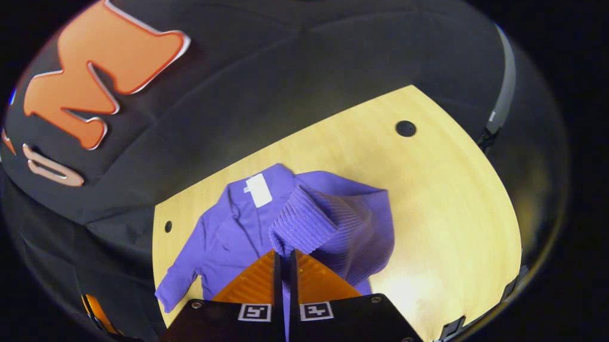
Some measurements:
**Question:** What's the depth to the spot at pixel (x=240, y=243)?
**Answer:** 40.8 cm

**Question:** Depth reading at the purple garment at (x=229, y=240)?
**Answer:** 42.2 cm

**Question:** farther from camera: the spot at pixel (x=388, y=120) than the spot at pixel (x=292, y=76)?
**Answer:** yes

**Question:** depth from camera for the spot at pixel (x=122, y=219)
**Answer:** 56.4 cm

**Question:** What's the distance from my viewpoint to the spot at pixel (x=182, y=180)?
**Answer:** 53.3 cm

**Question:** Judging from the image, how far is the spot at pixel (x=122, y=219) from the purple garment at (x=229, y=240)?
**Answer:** 68.5 cm

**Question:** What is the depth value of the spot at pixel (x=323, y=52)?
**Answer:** 28.2 cm

